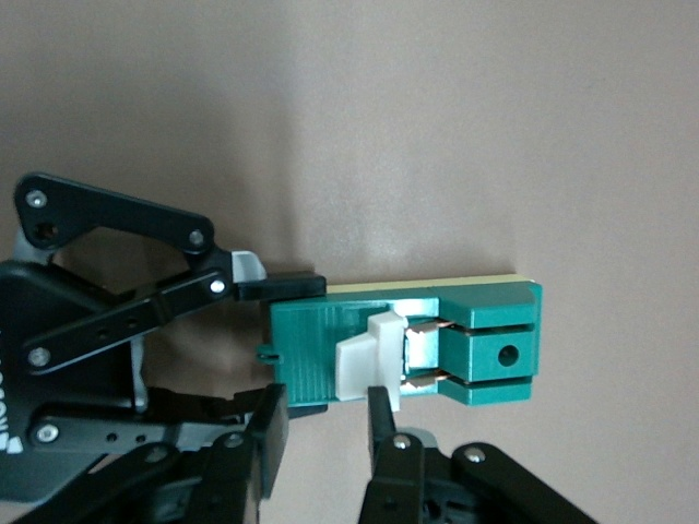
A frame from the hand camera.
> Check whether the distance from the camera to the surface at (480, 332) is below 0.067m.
No
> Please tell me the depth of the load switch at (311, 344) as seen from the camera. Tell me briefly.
0.169m.
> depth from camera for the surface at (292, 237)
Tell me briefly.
Depth: 0.190m.
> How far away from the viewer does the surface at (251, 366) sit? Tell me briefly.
0.196m.
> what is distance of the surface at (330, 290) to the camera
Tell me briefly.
Maybe 0.185m.
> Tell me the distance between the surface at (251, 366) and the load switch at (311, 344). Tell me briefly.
Straight line: 0.044m.
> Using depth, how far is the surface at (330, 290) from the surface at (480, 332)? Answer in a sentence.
The distance is about 0.065m.
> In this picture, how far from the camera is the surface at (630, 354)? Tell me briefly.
Somewhere near 0.230m.
